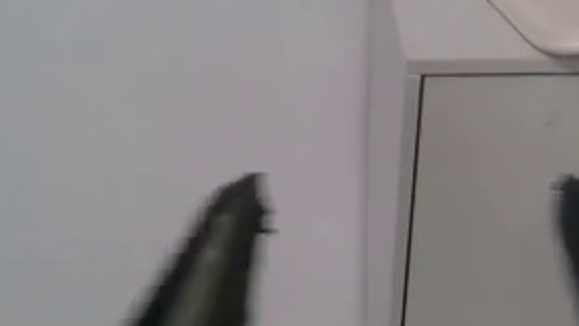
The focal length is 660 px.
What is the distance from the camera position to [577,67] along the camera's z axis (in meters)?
0.33

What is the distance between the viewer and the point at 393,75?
38.0 cm

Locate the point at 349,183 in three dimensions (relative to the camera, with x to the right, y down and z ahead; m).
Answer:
(0.061, 0.021, 0.668)

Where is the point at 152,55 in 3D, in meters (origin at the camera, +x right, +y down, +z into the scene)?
(-0.119, -0.093, 0.601)

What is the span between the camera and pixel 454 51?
331 mm

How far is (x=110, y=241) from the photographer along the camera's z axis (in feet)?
2.35

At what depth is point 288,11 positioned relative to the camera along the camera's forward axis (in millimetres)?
579

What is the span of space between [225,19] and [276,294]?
32.8cm

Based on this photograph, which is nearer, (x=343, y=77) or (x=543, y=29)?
(x=543, y=29)

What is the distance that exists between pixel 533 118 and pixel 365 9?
25.8 centimetres

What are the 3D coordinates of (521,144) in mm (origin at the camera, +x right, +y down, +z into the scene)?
(129, -10, 357)

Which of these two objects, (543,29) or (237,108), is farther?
(237,108)

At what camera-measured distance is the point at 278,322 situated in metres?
0.79

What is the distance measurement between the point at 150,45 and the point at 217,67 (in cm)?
6.0

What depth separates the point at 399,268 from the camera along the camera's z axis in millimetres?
408

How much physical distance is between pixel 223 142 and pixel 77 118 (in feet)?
0.44

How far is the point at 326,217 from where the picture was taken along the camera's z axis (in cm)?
69.1

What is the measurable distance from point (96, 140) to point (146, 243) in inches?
5.18

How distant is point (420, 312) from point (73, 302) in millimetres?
475

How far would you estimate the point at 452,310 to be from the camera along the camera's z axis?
1.433 ft
